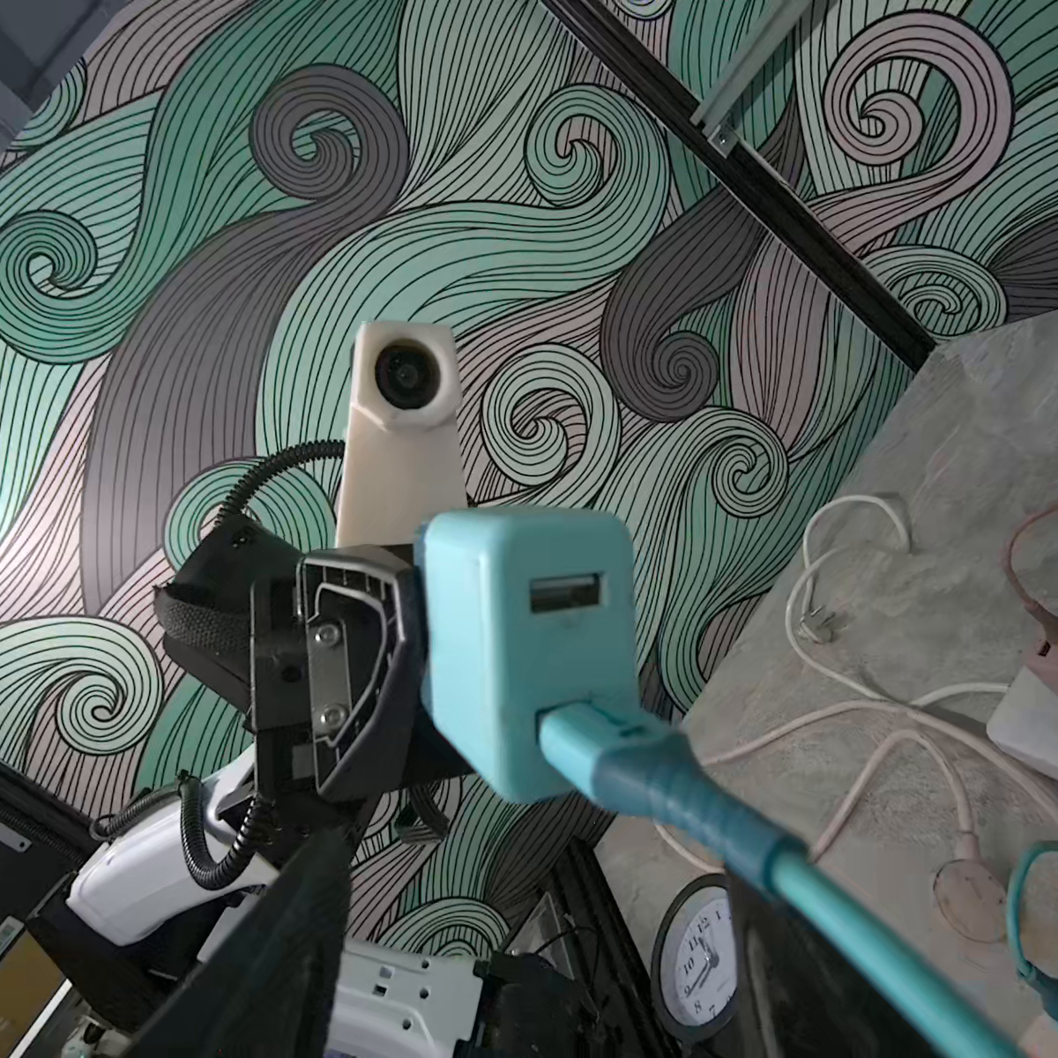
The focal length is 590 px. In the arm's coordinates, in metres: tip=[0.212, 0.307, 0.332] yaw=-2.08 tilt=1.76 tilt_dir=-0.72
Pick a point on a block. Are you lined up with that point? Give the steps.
Block: pixel (531, 642)
Going straight down, the gripper lands: below the image
Gap right in the image ≈ 0.026 m
Gap up in the image ≈ 0.002 m
Image right, in the arm's axes = (cos(yaw), sin(yaw)) = (cos(-2.08), sin(-2.08)) = (-0.487, -0.873)
Image up, in the arm's axes = (-sin(yaw), cos(yaw)) = (0.873, -0.487)
Move = gap right × image right + gap up × image up = 0.026 × (-0.487, -0.873) + 0.002 × (0.873, -0.487) = (-0.011, -0.024) m
Goal = tip + move = (0.212, 0.307) + (-0.011, -0.024) = (0.201, 0.283) m
Distance to move = √((-0.011)² + (-0.024)²) = 0.026 m
Lined up (within 0.02 m)? 0.026 ≥ 0.02, so no
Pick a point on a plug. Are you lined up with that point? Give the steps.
Plug: pixel (595, 733)
Going straight down, the gripper lands: below the image
Gap right in the image ≈ 0.026 m
Gap up in the image ≈ -0.008 m, after correcting for the viewing angle (in raw pixels, the point is above the landing spot)
Image right, in the arm's axes = (cos(yaw), sin(yaw)) = (cos(-2.08), sin(-2.08)) = (-0.487, -0.873)
Image up, in the arm's axes = (-sin(yaw), cos(yaw)) = (0.873, -0.487)
Move = gap right × image right + gap up × image up = 0.026 × (-0.487, -0.873) + (-0.008) × (0.873, -0.487) = (-0.020, -0.019) m
Goal = tip + move = (0.212, 0.307) + (-0.020, -0.019) = (0.192, 0.288) m
Distance to move = √((-0.020)² + (-0.019)²) = 0.028 m
Lined up (within 0.02 m)? 0.028 ≥ 0.02, so no
